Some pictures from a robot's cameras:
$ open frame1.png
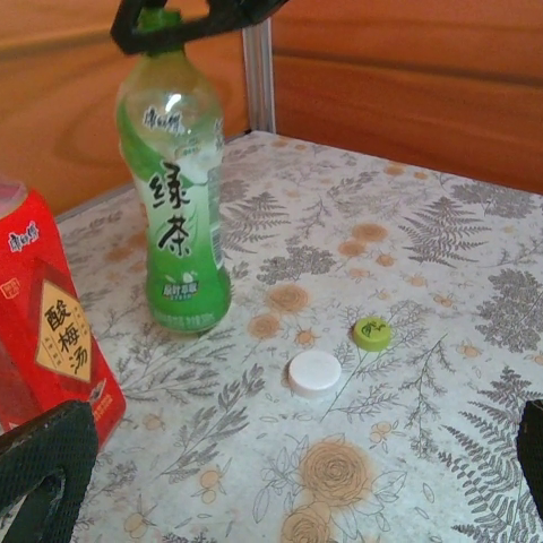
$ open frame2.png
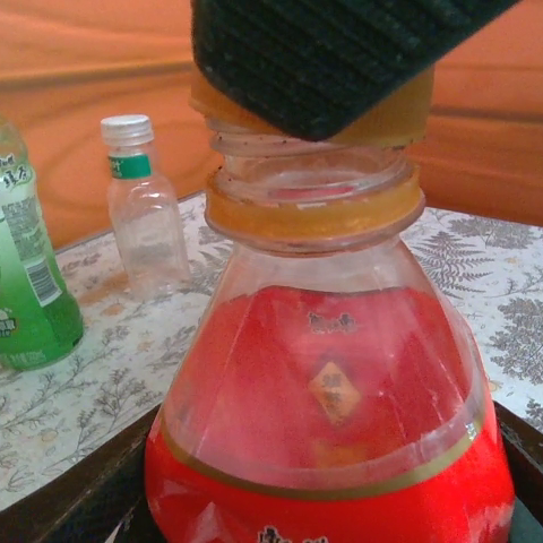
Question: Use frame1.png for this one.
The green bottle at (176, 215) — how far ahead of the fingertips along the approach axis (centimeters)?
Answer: Roughly 20.9 cm

